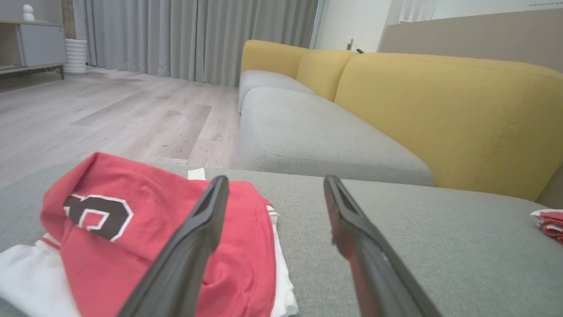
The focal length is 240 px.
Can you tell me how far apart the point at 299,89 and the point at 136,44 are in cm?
261.4

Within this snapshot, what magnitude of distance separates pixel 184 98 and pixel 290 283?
245.2 cm

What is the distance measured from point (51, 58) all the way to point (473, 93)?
300.0 cm

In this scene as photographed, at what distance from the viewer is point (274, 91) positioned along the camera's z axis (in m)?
1.382

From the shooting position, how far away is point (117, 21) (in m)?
2.958

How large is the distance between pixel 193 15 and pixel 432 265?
370.2 cm

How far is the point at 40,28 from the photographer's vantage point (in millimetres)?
1831

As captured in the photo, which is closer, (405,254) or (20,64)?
(405,254)

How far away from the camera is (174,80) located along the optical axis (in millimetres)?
3148

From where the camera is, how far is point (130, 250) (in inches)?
6.78

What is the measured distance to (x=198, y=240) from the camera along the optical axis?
0.072 meters

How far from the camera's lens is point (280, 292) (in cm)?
20.0

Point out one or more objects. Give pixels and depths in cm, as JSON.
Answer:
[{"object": "garment", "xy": [146, 231], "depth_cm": 18.6}]

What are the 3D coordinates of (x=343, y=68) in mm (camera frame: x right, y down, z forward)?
(417, -603, 1632)

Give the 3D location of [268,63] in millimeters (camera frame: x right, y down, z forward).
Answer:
(-146, -1097, 2786)

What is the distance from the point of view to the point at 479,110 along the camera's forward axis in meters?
0.683

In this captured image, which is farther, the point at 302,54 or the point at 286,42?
the point at 286,42

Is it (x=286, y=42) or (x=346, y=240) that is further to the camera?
(x=286, y=42)
